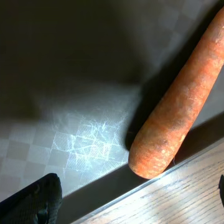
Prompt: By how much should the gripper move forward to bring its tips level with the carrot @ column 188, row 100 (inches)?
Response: 1.7 in

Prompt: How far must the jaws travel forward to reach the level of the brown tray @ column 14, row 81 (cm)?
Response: 4.0 cm

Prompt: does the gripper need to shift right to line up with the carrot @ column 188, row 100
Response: Yes

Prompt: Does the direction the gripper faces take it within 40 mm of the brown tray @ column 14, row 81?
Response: No

